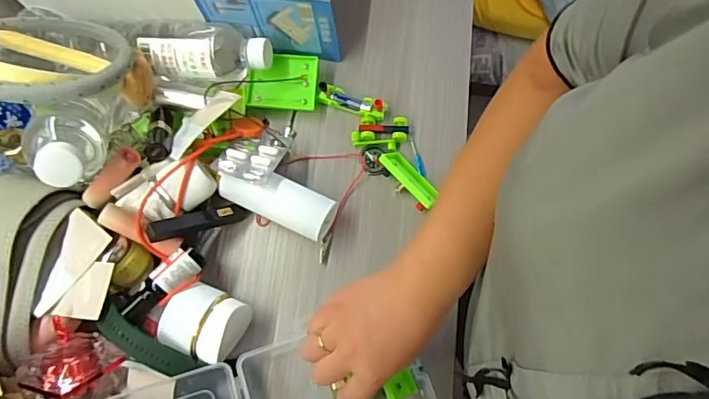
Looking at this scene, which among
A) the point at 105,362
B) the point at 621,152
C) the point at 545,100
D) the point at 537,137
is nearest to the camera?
the point at 621,152

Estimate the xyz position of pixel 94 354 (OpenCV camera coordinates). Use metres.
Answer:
(-0.224, 0.135, 0.463)

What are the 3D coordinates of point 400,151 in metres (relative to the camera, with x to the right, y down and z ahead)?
(0.051, -0.052, 0.557)

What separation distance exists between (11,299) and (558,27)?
0.489m

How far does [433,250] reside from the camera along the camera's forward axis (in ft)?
1.266

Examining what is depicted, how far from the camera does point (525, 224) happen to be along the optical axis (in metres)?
0.248

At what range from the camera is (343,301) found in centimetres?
41.3

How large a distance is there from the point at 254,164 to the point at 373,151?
0.422ft

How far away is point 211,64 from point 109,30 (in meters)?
0.102

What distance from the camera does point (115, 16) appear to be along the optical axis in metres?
0.593

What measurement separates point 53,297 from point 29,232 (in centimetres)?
6.3

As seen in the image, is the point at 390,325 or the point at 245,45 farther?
the point at 245,45

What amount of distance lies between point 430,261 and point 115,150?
0.317 meters

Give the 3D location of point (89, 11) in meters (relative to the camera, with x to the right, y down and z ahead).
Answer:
(-0.286, -0.204, 0.588)

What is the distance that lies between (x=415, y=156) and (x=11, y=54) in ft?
1.383

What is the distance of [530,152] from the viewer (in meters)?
0.260

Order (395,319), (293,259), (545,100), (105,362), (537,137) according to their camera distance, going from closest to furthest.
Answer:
1. (537,137)
2. (545,100)
3. (395,319)
4. (105,362)
5. (293,259)

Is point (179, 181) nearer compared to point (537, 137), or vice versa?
point (537, 137)

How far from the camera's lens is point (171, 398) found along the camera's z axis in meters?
0.455

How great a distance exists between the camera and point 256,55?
553mm

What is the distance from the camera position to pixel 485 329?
349 millimetres

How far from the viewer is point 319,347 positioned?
41.8cm

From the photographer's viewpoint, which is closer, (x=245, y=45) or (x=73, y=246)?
(x=73, y=246)
